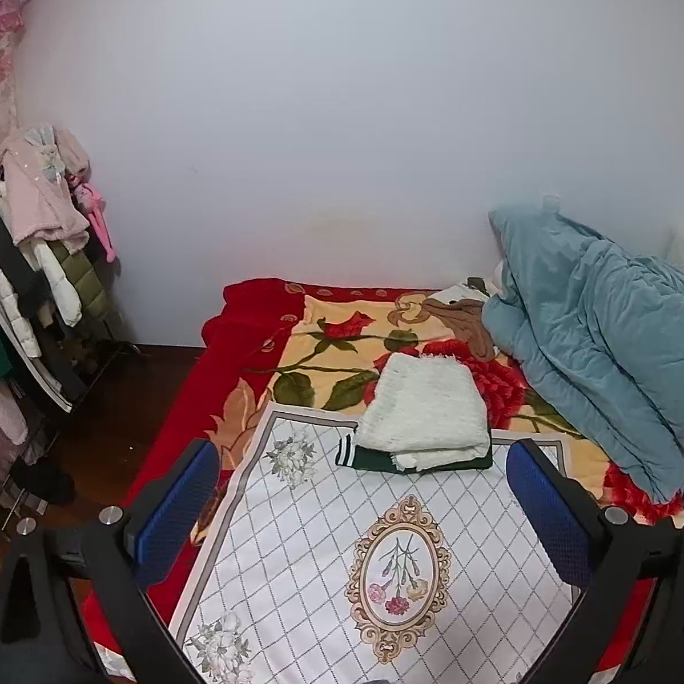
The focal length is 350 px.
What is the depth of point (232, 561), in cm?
59.1
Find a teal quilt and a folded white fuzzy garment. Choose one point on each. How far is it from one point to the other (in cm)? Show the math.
Teal quilt: pixel (603, 338), depth: about 82.6 cm
Folded white fuzzy garment: pixel (422, 408), depth: about 76.7 cm
Offset across the image: about 57.7 cm
Depth offset = 82.6 - 76.7 = 5.9 cm
Straight-line distance = sqrt(offset across the image^2 + depth offset^2) = sqrt(57.7^2 + 5.9^2) = 58.0 cm
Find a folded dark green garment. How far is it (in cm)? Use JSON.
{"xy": [372, 459], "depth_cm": 77.5}
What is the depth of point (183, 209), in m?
1.263
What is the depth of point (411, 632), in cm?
48.1
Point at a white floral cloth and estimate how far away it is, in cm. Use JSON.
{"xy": [358, 534], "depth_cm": 66.0}
